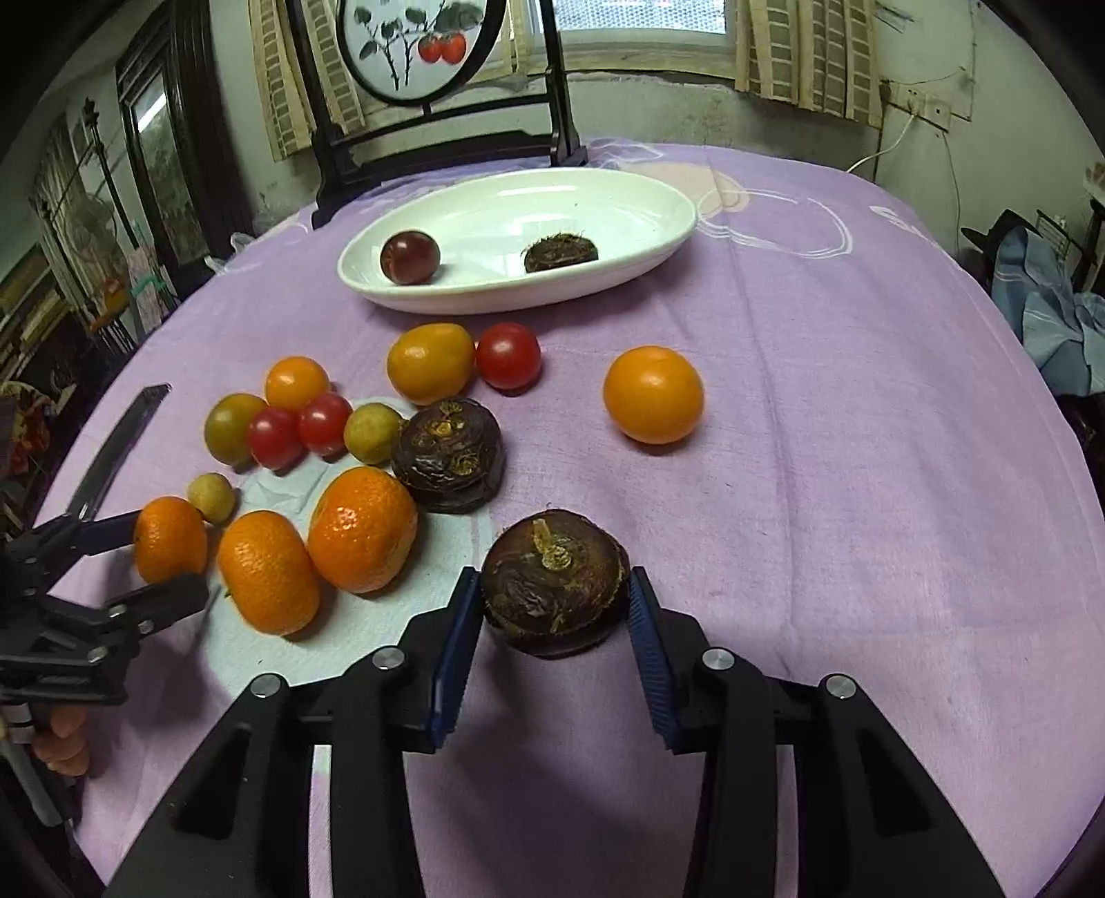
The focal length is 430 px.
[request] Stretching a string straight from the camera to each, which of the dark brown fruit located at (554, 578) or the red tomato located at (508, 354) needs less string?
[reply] The dark brown fruit.
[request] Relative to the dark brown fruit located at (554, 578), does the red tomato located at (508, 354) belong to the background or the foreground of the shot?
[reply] The background.
